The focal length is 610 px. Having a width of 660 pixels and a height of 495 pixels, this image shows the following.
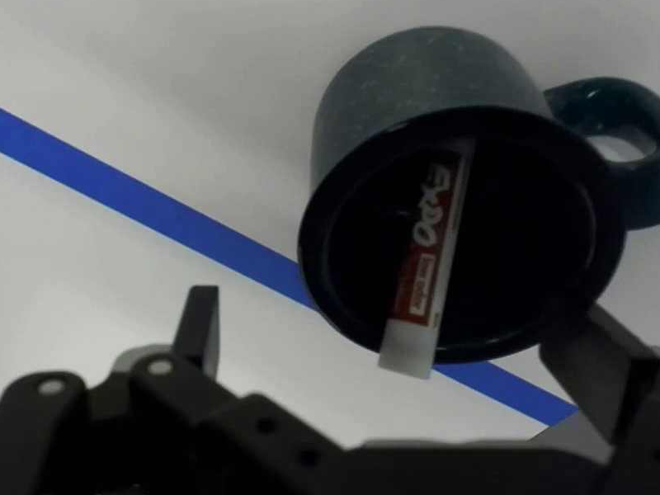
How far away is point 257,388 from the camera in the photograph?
37.7cm

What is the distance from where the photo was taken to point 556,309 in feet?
0.529

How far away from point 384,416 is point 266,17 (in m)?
0.257

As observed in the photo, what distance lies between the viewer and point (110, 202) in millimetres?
291

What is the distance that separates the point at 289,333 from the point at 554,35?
0.656ft

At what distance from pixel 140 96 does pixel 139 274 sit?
104 mm

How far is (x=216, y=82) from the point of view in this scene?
10.05 inches

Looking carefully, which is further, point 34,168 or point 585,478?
point 34,168

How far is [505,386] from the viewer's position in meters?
0.370

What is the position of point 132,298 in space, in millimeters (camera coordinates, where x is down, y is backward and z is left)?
(29, -331, 111)

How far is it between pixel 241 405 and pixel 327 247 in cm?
11.3

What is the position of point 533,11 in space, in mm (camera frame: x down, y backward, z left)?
(-90, -240, -77)

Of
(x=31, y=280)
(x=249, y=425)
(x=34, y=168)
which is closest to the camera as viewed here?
(x=249, y=425)

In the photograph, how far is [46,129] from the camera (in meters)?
0.267

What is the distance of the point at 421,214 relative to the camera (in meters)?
0.234

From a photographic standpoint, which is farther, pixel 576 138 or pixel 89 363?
pixel 89 363

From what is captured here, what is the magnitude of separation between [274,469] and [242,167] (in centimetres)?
21.2

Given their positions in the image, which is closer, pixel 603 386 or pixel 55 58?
pixel 603 386

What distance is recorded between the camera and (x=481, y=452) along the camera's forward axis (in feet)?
0.323

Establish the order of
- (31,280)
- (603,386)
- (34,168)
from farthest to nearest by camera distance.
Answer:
1. (31,280)
2. (34,168)
3. (603,386)

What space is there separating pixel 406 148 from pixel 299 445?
4.48 inches

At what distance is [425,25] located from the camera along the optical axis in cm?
24.3

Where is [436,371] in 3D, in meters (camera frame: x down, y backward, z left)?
(0.073, -0.364, -0.061)
